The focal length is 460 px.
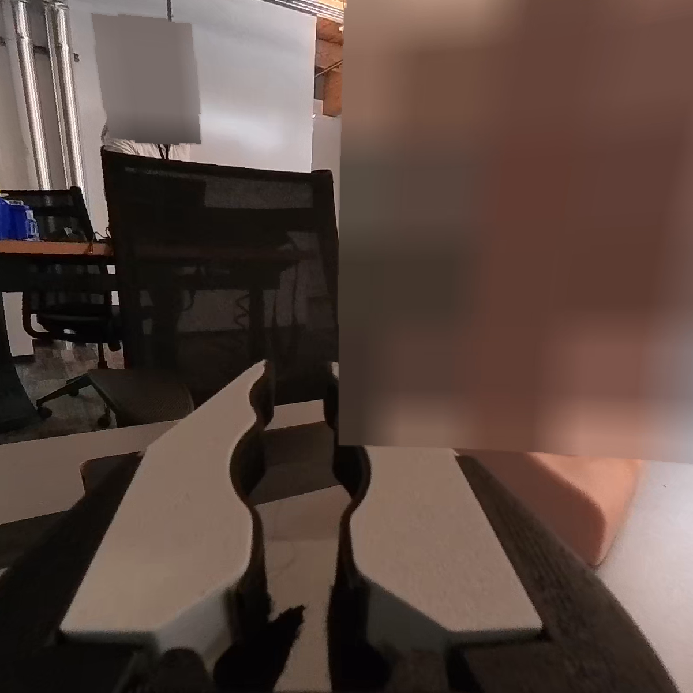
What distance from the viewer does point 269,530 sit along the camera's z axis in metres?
0.265

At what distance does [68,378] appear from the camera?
2964mm

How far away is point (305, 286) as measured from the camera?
95.2cm

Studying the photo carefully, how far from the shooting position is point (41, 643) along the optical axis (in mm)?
53

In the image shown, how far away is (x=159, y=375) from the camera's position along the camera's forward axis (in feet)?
1.823

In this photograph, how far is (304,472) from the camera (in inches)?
13.53

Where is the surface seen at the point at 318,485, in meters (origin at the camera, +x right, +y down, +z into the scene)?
(-0.022, 0.103, 0.324)

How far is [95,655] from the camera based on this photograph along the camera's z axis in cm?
5.2

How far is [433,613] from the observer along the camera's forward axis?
62 millimetres

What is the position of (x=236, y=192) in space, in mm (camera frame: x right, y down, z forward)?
(-210, -269, 885)

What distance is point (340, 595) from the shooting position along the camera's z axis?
0.214 meters

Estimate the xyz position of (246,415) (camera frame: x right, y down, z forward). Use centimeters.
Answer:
(-2.4, 1.7, 10.5)
